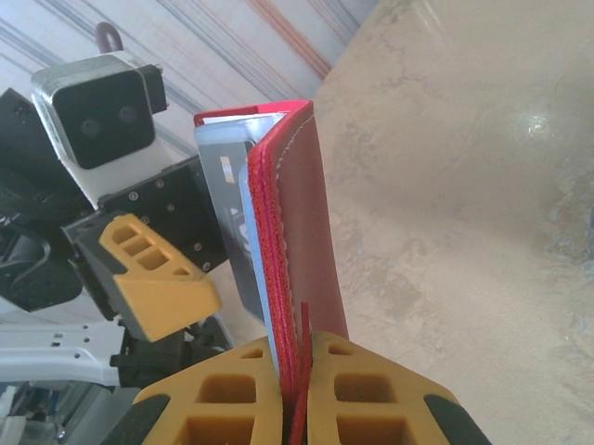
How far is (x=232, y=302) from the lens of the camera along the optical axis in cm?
57.9

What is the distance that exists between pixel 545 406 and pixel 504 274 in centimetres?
10.1

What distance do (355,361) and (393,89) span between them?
0.529 meters

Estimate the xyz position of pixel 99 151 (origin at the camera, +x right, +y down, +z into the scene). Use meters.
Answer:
(-0.096, -0.034, 0.179)

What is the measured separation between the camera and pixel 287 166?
0.077m

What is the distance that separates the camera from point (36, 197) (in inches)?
8.87

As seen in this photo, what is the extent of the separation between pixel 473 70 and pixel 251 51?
41.1 cm

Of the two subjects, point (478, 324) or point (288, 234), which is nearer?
point (288, 234)

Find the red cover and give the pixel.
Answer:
[302, 213]

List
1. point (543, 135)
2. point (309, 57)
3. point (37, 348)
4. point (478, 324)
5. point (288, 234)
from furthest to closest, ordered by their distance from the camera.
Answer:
point (309, 57) → point (37, 348) → point (543, 135) → point (478, 324) → point (288, 234)

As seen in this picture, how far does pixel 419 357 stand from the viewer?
0.329 m

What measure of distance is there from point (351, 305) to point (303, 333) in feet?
1.140

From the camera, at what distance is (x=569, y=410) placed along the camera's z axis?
243 mm

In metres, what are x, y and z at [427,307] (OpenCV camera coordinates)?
(0.126, 0.083, 0.346)

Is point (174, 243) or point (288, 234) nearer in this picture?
point (288, 234)

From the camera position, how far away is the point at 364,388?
0.239 feet

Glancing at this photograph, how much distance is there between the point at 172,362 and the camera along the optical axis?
1.387 ft

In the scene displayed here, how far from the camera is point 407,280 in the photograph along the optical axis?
14.71 inches
